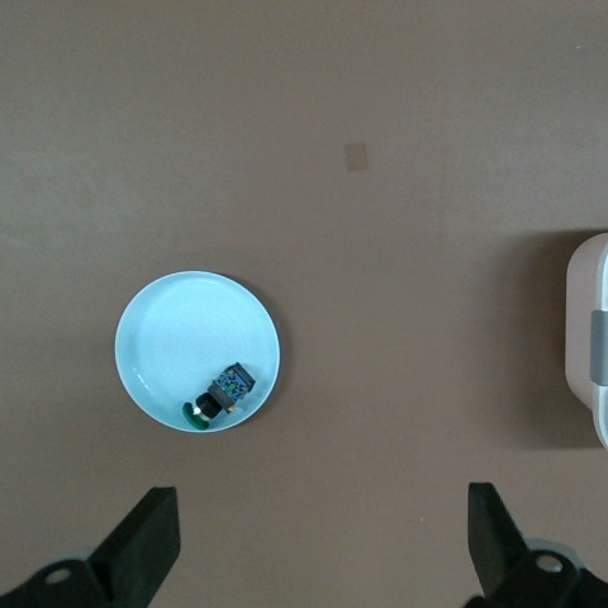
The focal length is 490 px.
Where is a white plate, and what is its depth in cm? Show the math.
Location: (194, 323)
Endpoints: (115, 351), (279, 351)
Span in pixels = 279 - 115 = 164 px
Physical span ~ 18.4 cm
Depth = focal length * physical span / span in pixels = 490 * 18.4 / 164 = 55.0 cm
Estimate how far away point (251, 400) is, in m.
0.562
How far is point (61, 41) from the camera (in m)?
0.525
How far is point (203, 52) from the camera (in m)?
0.525
